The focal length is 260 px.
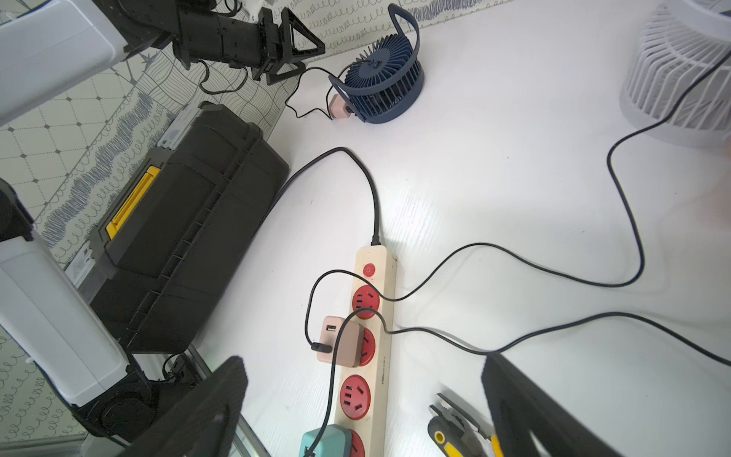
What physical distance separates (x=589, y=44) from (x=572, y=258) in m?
0.27

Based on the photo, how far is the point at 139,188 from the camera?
1.445 feet

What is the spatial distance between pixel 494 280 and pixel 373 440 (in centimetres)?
19.5

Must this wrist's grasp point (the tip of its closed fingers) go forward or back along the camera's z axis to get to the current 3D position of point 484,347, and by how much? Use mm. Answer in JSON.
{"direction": "forward", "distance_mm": 159}

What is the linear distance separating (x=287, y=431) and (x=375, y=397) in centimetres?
15.0

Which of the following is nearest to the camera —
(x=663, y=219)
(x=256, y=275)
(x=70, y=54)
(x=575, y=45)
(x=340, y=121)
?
(x=663, y=219)

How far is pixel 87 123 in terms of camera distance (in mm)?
498

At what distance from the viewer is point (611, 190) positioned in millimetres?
250

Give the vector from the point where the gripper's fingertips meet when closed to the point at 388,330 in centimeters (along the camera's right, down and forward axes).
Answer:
(2.9, 6.5, 20.1)

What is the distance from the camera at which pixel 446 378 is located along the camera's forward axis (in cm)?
26.0

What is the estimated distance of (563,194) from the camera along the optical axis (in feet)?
0.89

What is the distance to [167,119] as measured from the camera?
59.2 cm

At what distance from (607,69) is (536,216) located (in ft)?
0.62

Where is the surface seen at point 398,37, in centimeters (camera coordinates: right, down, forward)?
(6.1, -29.0, 42.7)

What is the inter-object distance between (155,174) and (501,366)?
1.721 feet

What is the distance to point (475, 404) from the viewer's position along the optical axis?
24.0 centimetres

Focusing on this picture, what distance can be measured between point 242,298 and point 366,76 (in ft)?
1.42

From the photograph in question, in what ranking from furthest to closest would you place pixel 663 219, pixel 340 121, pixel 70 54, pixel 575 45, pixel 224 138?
pixel 340 121
pixel 224 138
pixel 575 45
pixel 70 54
pixel 663 219

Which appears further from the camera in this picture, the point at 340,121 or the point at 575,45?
the point at 340,121

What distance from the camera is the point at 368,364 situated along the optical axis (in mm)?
279

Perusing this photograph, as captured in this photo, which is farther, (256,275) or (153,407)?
(256,275)

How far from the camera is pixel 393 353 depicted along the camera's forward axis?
11.70 inches

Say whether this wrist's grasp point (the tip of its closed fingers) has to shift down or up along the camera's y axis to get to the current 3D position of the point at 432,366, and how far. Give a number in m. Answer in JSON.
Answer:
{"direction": "down", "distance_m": 0.090}

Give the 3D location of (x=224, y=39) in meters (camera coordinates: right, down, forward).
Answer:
(-0.208, -0.259, 0.386)

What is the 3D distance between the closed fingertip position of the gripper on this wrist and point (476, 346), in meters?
0.21

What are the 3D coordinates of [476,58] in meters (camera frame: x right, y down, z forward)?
(0.185, -0.249, 0.414)

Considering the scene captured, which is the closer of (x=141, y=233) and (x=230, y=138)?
(x=141, y=233)
